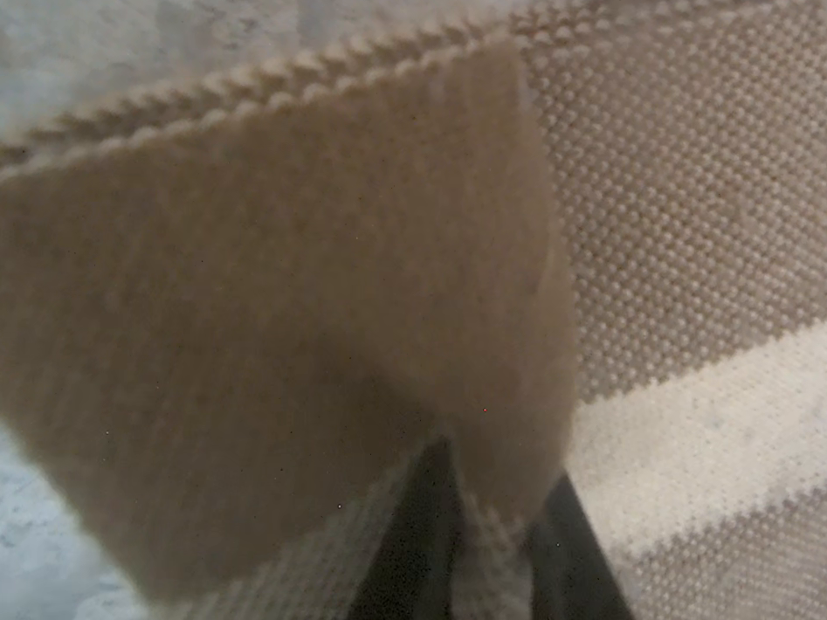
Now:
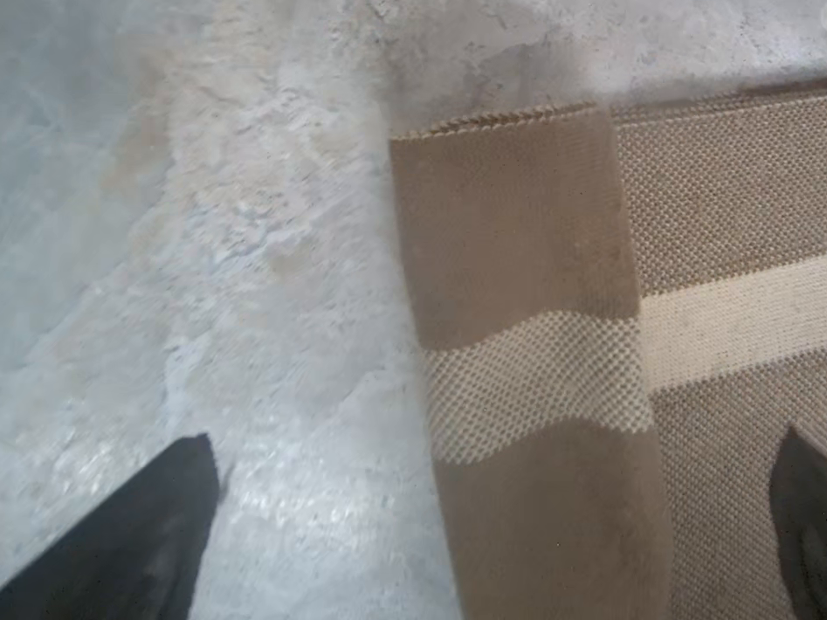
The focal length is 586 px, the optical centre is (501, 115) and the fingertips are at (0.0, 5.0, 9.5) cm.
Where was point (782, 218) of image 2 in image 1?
out of view
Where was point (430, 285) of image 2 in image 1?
[91, 499]
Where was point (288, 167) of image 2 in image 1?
out of view
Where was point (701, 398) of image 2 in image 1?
[750, 542]
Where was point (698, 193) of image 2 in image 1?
[737, 180]
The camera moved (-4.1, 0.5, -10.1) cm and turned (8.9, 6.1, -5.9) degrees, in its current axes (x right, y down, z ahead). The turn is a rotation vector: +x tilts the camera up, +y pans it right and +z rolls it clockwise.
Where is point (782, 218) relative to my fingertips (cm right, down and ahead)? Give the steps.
Same point in image 1: out of view, so can't triangulate
Depth by eye ≈ 21.2 cm
Right of the camera ≈ 10.2 cm
Down from the camera ≈ 3.5 cm
Offset = (right, down, depth) − fingertips = (10.2, 3.5, 21.2) − (0.0, 5.0, 9.5) = (10.2, -1.5, 11.7) cm
Is that point where the fingertips would close? no
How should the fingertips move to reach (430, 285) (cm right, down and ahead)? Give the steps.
Same point in image 1: (91, 499)
Lens distortion: small
Without the rotation = (91, 499) rotated by (-8.9, -6.1, 5.9) degrees = (-127, 633)
Shift in x = -127 − 430 = -557 px
Pixels from centre = -127 − 501 = -628 px
Depth = (focal length × move right − pixels from centre × move ahead) / shift = (586 × (-4.1) − (-628) × (-10.1)) / (-557) = (-2402.6 − 6342.8) / (-557) = -8745.4 / (-557) = 15.7 cm
Right of the camera ≈ -1.9 cm
Down from the camera ≈ 4.2 cm
Offset = (right, down, depth) − fingertips = (-1.9, 4.2, 15.7) − (0.0, 5.0, 9.5) = (-1.9, -0.8, 6.2) cm
Is that point where the fingertips would close? no
